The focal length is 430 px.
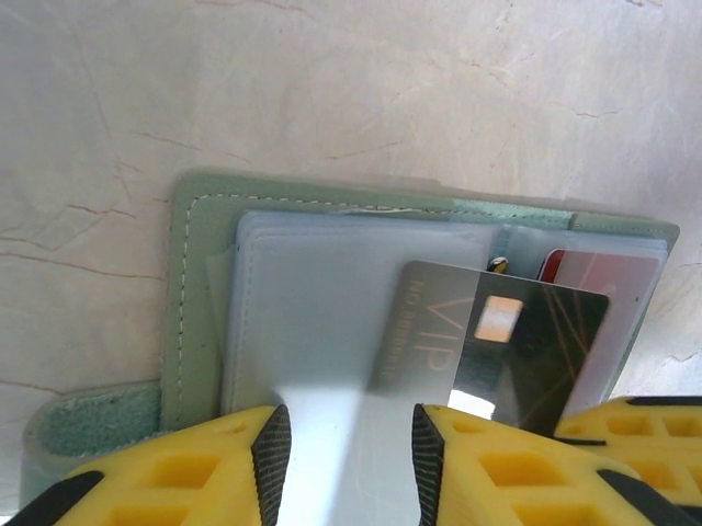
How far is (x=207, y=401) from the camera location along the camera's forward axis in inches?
3.47

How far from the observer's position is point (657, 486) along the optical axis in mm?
96

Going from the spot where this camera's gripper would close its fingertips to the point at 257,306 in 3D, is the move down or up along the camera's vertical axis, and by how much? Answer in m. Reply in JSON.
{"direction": "up", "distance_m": 0.027}

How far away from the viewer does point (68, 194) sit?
0.065m

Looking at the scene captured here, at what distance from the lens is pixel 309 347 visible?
0.299 feet

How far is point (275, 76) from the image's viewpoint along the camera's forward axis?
73 millimetres

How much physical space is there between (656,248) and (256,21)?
134mm

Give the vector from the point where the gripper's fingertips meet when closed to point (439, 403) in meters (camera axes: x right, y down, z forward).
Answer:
(0.023, 0.001, 0.017)

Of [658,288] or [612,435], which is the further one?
[658,288]

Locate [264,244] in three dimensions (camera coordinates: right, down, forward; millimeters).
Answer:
(-15, -4, 81)

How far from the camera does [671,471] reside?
9.6 centimetres

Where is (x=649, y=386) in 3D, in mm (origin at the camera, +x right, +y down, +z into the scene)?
(139, 56, 194)

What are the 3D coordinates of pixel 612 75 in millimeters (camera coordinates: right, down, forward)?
(70, -49, 111)

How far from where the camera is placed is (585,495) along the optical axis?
57 millimetres

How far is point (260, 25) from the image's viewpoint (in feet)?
0.227

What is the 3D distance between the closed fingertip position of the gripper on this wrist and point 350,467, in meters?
0.024

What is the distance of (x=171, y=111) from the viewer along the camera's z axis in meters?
0.068

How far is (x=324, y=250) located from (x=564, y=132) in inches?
2.85

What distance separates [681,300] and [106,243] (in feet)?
0.688

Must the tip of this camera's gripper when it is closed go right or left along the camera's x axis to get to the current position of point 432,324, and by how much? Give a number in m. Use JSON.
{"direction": "right", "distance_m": 0.020}

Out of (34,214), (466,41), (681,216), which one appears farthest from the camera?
(681,216)

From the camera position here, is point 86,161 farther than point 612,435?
No

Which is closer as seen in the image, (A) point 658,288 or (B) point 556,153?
(B) point 556,153

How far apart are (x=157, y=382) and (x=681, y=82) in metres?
0.161

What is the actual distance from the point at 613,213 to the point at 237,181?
4.61 inches

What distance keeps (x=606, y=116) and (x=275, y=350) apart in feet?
0.347

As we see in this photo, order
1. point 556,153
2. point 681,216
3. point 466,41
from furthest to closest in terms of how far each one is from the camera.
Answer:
point 681,216
point 556,153
point 466,41
